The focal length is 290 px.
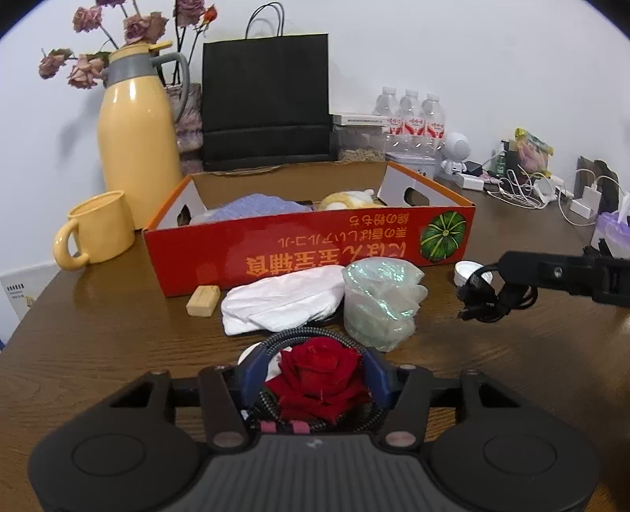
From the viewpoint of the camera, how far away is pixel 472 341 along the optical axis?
211 mm

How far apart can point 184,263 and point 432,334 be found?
0.22m

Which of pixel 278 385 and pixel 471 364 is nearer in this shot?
pixel 278 385

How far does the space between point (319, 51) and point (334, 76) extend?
0.14 meters

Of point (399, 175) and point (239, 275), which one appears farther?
point (399, 175)

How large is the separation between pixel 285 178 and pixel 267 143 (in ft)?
0.51

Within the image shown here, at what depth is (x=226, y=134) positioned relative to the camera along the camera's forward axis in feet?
1.67

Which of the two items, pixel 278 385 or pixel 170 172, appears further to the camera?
pixel 170 172

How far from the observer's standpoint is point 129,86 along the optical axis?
301 millimetres

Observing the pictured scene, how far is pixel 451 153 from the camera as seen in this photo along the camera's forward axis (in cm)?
64.7

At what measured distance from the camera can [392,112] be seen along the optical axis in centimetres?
60.2

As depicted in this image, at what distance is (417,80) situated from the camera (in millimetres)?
582

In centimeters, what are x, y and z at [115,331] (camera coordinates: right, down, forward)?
(-18.2, 4.2, 21.9)

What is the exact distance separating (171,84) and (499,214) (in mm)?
690

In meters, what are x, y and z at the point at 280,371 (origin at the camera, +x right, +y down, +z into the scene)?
(-0.020, 0.049, 0.161)

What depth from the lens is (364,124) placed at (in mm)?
497

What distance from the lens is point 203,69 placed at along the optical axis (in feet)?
1.40

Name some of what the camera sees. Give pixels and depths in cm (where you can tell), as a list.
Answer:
- yellow jug [138, 141]: 34.4 cm
- yellow plush [351, 199]: 30.8 cm
- purple cloth [256, 206]: 33.5 cm
- white cloth [284, 299]: 22.8 cm
- red rose [319, 378]: 14.3 cm
- crumpled clear bag [380, 303]
